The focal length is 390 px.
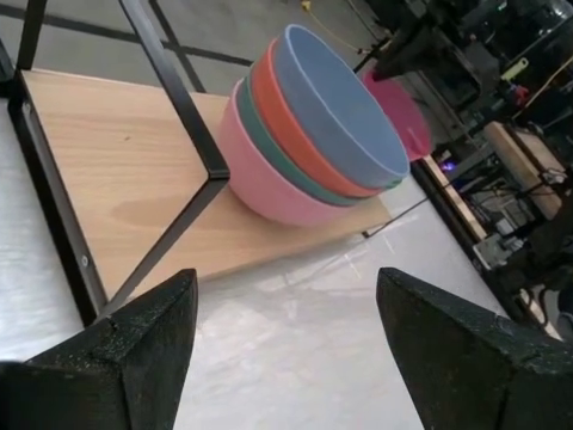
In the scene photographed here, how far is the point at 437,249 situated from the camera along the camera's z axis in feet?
2.244

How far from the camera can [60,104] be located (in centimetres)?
27.5

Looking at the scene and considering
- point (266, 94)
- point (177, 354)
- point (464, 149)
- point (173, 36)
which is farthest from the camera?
point (464, 149)

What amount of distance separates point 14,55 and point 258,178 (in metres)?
0.216

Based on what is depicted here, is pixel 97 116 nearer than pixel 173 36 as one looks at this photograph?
Yes

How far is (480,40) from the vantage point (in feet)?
1.461

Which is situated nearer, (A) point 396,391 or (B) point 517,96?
(A) point 396,391

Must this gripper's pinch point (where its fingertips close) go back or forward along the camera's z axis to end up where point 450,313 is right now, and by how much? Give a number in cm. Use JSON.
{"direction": "back", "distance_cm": 3.2}

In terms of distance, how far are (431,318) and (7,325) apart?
24.5cm

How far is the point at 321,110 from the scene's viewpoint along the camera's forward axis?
9.92 inches

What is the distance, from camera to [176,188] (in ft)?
1.009

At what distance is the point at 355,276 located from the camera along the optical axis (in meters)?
0.483

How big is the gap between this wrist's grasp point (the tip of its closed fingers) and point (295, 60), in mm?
190

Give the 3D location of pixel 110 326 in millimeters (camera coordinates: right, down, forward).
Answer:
(-32, 20, 67)

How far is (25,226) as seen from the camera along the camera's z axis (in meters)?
0.254

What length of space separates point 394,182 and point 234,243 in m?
0.134

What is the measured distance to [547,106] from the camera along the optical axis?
10.401ft

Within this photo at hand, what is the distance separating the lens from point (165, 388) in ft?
0.247

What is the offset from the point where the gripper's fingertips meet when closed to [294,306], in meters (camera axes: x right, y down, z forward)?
(0.006, 0.071, 0.277)

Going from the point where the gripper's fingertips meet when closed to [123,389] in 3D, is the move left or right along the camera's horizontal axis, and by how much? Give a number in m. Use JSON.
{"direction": "left", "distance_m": 0.025}

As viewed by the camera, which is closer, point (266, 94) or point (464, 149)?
point (266, 94)

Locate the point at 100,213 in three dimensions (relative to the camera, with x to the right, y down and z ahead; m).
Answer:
(-0.126, -0.001, 0.252)

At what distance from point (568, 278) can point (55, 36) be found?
172.5cm

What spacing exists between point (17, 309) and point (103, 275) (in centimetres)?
5.8

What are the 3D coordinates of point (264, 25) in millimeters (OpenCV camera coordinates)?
(-158, -1308, 2670)

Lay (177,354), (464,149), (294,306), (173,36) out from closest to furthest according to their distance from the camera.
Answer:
1. (177,354)
2. (294,306)
3. (173,36)
4. (464,149)

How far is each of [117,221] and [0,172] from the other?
0.319 feet
